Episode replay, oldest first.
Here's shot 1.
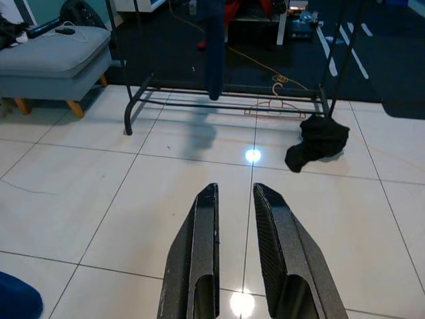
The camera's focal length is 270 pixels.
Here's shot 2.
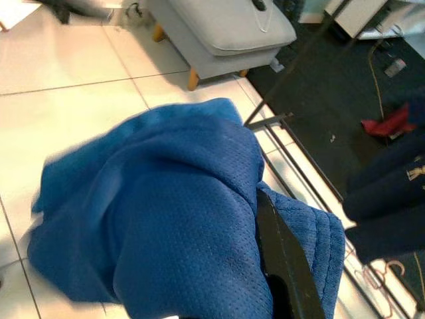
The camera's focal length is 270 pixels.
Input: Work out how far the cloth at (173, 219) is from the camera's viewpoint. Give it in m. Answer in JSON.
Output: {"answer_m": 0.07}
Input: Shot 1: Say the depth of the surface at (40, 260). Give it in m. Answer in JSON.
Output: {"answer_m": 0.90}
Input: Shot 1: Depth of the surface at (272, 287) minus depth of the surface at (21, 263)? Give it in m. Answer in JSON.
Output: {"answer_m": -0.81}
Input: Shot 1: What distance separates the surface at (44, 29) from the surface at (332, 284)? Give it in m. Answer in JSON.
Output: {"answer_m": 1.79}
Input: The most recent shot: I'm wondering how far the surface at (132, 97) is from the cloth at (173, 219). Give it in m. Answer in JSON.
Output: {"answer_m": 1.02}
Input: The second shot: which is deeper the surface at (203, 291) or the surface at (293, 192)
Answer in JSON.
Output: {"answer": "surface at (293, 192)"}
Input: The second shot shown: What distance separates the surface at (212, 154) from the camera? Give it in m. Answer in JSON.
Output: {"answer_m": 0.09}
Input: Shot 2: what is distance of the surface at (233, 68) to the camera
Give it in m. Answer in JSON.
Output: {"answer_m": 1.03}
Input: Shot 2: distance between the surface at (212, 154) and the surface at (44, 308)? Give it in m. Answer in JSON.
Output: {"answer_m": 0.80}
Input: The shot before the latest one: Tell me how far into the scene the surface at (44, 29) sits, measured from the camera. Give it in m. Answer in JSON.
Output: {"answer_m": 1.43}
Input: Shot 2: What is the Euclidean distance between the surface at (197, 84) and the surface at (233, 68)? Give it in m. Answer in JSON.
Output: {"answer_m": 0.21}
